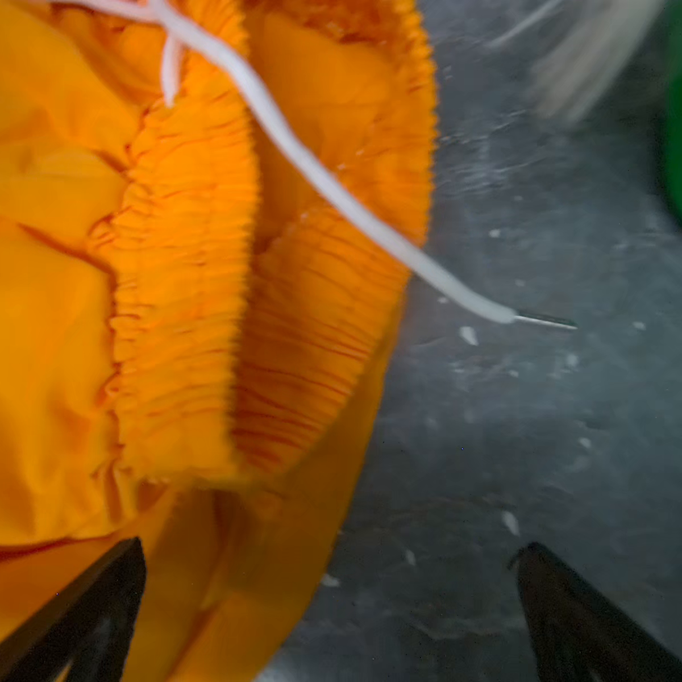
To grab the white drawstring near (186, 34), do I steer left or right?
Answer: left
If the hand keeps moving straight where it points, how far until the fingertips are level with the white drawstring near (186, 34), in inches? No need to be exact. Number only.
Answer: 3
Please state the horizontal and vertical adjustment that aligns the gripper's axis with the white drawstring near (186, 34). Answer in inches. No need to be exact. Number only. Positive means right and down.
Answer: (-2, -4)
